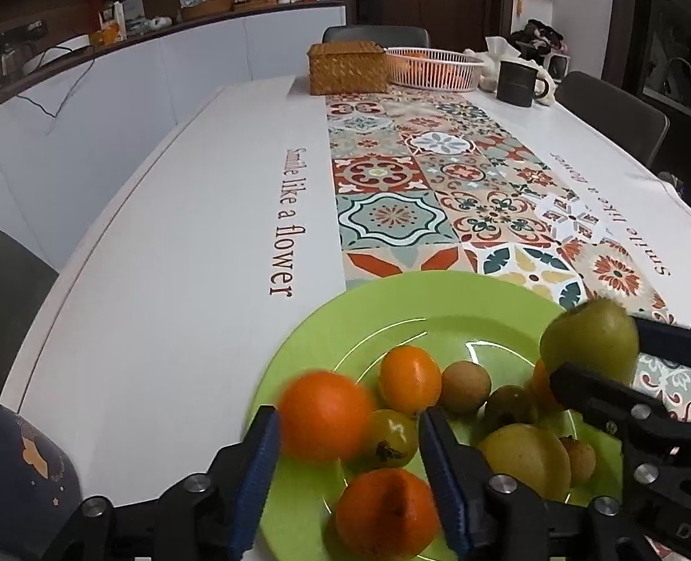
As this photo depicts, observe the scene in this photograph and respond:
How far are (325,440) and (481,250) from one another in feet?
0.71

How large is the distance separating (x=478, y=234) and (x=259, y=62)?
1.68 m

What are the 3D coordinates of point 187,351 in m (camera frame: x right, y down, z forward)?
(-0.106, 0.045, 0.224)

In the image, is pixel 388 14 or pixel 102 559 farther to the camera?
pixel 388 14

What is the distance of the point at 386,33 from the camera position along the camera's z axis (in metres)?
1.04

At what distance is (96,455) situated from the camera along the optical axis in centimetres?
16.5

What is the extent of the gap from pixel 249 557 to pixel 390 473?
0.276 ft

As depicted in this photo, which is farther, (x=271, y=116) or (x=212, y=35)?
(x=212, y=35)

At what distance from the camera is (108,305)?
261 millimetres

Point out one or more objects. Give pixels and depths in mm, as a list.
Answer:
- black mug (516, 81): 648 mm
- green plate (401, 311): 221 mm
- blurred orange (324, 415): 137 mm
- pink basket (433, 66): 674 mm
- apple (587, 341): 122 mm
- wicker box (348, 66): 650 mm

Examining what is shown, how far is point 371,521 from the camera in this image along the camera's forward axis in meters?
0.11

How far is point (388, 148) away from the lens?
451mm

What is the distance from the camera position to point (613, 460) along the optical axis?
5.43 inches

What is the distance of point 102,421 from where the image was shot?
0.18 metres

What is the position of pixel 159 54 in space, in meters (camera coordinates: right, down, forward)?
(-0.885, -1.123, 1.343)

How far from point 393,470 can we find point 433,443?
4.8 centimetres

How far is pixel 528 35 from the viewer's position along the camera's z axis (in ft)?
5.02

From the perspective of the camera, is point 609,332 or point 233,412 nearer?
point 609,332
